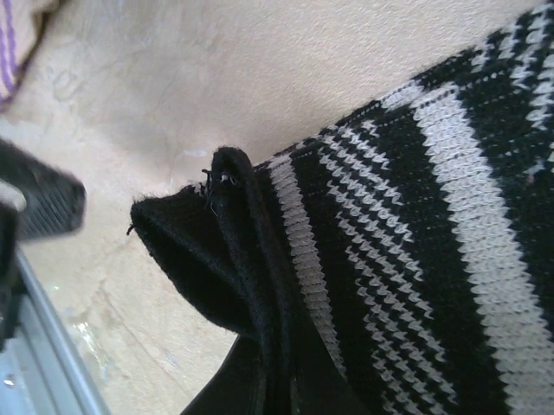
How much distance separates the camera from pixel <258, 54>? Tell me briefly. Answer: The depth of pixel <258, 54> is 11.4 cm.
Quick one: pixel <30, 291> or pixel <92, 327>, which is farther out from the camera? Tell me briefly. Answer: Between pixel <92, 327> and pixel <30, 291>, the object deeper in the scene is pixel <30, 291>.
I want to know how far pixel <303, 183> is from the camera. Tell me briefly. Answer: Relative to the camera, pixel <303, 183> sits at a depth of 9.0 cm.
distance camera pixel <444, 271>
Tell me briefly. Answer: The camera is separated from pixel <444, 271> by 7.0 cm.
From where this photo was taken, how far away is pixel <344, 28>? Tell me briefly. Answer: The distance from the camera to pixel <344, 28> is 9.4 cm.
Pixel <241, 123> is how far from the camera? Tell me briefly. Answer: The distance from the camera to pixel <241, 123> is 11.8 cm.
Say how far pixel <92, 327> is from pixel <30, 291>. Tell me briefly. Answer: The direct distance between pixel <92, 327> and pixel <30, 291> works out to 10.6 cm.
